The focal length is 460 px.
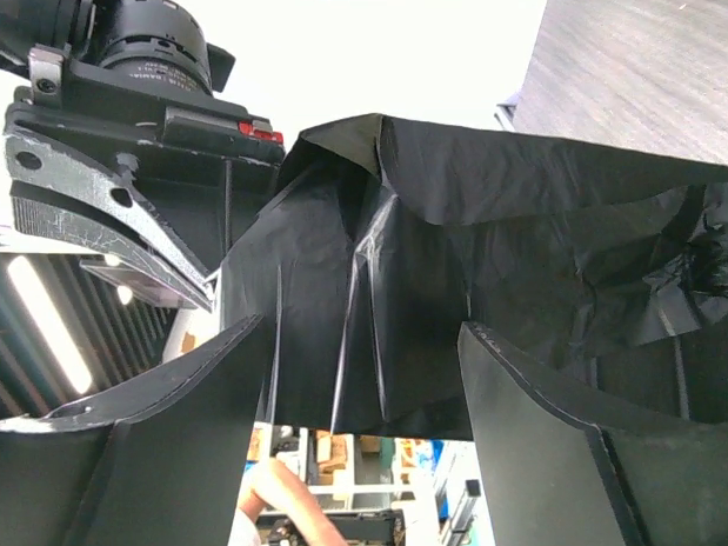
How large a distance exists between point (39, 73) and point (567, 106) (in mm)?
527

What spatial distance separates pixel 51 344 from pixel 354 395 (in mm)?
3070

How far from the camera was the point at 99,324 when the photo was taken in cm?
292.0

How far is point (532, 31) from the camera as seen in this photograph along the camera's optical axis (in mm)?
638

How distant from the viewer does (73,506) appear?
0.058m

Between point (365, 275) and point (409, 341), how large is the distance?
2.5cm

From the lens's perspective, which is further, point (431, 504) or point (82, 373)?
point (82, 373)

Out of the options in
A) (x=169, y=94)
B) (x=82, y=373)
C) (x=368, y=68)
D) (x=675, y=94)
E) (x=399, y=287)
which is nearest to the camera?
(x=399, y=287)

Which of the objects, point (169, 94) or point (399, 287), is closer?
point (399, 287)

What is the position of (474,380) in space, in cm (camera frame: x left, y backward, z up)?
(-3.0, -12.6, -3.0)

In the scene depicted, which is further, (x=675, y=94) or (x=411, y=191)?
(x=675, y=94)

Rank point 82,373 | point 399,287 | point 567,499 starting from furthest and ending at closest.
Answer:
point 82,373 → point 399,287 → point 567,499

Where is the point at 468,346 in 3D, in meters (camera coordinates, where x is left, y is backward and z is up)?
(-0.030, -0.133, -0.021)

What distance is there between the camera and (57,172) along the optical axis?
167 mm

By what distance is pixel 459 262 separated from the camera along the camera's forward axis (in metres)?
0.154

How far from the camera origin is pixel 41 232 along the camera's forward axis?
189mm

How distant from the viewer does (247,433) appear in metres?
0.125

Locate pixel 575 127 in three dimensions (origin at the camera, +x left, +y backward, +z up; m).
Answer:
(-0.239, -0.513, 0.164)

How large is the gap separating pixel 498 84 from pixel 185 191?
674 millimetres

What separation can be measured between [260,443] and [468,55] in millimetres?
3587

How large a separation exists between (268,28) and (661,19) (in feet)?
1.661

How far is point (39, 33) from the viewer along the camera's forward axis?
8.10 inches

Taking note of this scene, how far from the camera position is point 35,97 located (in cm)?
16.5
